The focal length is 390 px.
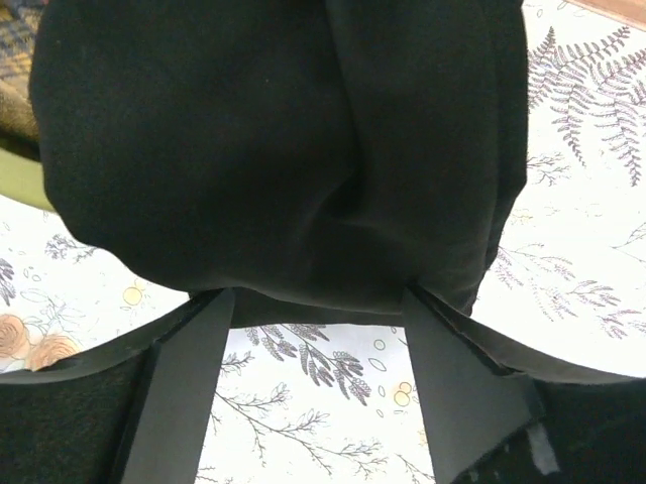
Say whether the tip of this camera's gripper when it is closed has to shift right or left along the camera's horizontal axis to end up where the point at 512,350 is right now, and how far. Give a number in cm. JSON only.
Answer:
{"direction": "right", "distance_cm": 4.5}

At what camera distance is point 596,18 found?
0.25m

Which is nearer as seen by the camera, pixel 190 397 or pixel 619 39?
pixel 190 397

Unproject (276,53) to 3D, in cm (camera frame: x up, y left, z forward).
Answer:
(3.8, 1.0, 7.6)

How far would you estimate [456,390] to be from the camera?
0.316 ft

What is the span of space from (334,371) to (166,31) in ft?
0.64

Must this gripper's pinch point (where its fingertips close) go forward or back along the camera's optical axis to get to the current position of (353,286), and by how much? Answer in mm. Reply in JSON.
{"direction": "back", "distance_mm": 26}

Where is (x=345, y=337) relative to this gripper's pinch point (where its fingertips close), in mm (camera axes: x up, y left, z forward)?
(-34, -16, 82)

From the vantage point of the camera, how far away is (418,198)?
0.299 ft

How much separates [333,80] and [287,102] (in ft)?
0.03

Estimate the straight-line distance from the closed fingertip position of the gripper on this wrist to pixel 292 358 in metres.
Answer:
0.10

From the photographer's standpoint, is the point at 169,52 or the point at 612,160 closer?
the point at 169,52

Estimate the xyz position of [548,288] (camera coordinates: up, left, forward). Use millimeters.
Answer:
(-24, -129, 224)

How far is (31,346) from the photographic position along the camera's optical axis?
250mm

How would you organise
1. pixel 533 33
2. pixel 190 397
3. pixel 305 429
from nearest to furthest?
pixel 190 397 < pixel 305 429 < pixel 533 33

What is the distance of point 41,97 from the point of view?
75 millimetres

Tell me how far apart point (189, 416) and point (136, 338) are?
29 millimetres

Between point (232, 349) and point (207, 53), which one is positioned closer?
point (207, 53)

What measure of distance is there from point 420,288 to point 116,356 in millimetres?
94

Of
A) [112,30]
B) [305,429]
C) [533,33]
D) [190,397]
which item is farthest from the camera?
[533,33]

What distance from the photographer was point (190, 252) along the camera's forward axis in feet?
0.30

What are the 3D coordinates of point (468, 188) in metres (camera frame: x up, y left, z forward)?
(0.014, -0.033, 0.090)

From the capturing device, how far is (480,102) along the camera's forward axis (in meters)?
0.08

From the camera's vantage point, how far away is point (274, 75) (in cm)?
7.6

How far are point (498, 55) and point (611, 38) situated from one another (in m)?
0.25

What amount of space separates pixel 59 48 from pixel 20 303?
0.815 feet

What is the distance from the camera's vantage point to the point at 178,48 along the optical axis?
0.07 m
